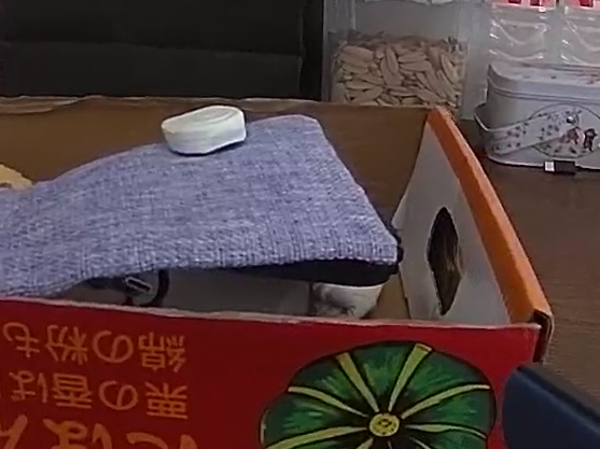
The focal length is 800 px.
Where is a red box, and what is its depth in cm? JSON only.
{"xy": [139, 410], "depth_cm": 19.9}
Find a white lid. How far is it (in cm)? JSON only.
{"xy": [211, 128], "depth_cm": 27.4}
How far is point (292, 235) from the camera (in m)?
0.222
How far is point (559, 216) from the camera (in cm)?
44.9
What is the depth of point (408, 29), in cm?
57.2
